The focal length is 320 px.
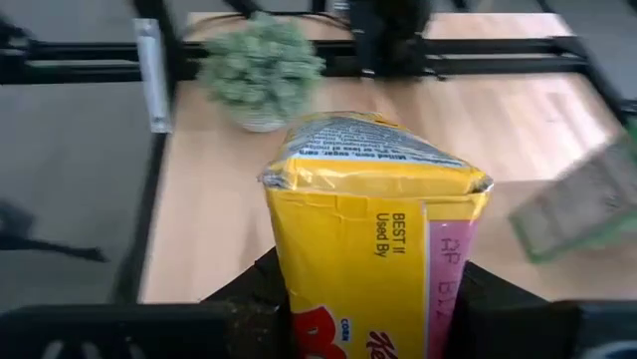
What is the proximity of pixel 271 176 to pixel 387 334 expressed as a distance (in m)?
0.04

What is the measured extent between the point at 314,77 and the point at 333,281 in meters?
0.38

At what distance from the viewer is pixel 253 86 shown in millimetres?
383

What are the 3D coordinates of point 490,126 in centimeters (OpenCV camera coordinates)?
(26.7, -8.6, 51.3)

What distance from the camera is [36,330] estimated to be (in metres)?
0.04

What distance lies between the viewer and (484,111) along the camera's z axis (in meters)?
0.53

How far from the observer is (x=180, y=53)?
479 millimetres

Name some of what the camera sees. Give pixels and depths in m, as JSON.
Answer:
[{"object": "yellow box", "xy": [373, 234], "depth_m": 0.059}]

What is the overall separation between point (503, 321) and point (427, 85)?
21.93 inches

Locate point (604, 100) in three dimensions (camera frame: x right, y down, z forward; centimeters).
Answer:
(49.2, -13.9, 55.7)

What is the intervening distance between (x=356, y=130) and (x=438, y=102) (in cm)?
50.3

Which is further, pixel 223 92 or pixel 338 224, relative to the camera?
pixel 223 92

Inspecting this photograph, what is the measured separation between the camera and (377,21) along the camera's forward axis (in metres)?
0.50

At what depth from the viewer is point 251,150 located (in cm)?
45.9

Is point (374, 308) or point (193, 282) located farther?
point (193, 282)

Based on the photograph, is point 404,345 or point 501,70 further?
point 501,70

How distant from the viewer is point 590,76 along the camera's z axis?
1.908ft

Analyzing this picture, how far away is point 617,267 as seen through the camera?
0.39 m
